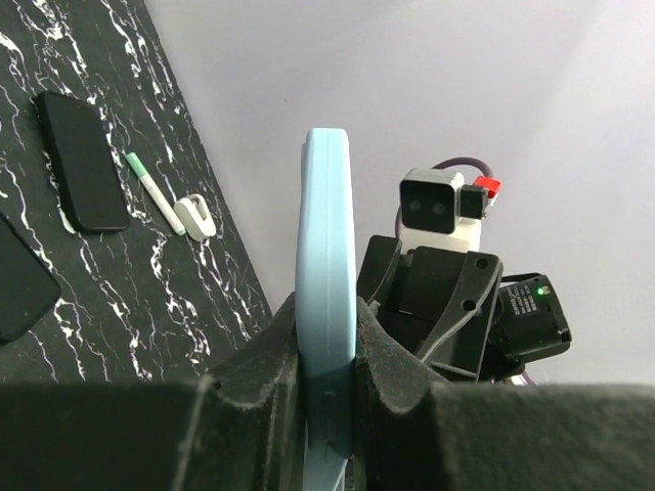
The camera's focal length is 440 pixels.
Is the case located at [325, 234] further away from the camera than the pen located at [150, 188]?

no

How far is the marble table located at [165, 298] from me, looking through this camera? In inches, please. Answer in a sentence.

From the look of it, the marble table located at [165, 298] is 21.3 inches from the camera.

What's the depth to the surface at [404, 41]? In inches, please. Answer in a sentence.

Along the camera's viewing axis, the surface at [404, 41] is 27.1 inches out.

